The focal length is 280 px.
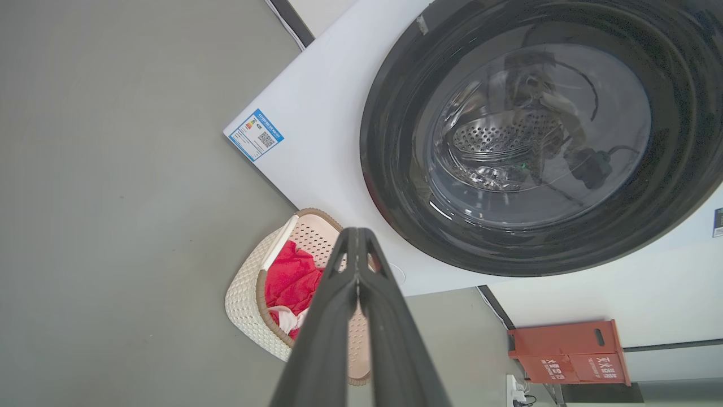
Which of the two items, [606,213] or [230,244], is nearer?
[606,213]

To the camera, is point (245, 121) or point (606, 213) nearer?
point (606, 213)

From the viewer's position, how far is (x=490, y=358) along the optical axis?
1.278 m

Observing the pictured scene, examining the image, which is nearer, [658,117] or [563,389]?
[658,117]

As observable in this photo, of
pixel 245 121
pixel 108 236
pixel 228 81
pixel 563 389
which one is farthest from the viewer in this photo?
pixel 563 389

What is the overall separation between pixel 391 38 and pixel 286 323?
471 millimetres

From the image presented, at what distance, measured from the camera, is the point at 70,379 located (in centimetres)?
30.9

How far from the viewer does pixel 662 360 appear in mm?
1370

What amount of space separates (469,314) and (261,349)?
3.439 ft

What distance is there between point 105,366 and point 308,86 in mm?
470

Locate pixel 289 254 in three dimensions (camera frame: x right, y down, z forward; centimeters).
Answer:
(-14.4, 12.3, 57.5)

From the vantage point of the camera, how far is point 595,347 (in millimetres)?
1349

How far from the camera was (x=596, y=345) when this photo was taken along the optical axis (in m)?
1.352

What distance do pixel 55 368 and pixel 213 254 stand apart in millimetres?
234

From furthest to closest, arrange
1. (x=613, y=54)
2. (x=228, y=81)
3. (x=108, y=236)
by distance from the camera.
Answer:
(x=228, y=81)
(x=108, y=236)
(x=613, y=54)

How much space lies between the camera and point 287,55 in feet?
2.737

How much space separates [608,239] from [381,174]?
371 mm

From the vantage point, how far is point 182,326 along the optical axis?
418mm

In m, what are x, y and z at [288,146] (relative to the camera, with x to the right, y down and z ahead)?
(-0.132, -0.089, 0.518)

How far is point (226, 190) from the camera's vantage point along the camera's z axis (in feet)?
1.801

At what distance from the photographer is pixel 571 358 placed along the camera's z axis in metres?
1.390

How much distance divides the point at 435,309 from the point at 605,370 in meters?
1.156

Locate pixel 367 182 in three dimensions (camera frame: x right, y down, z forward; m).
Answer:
(0.014, -0.021, 0.485)
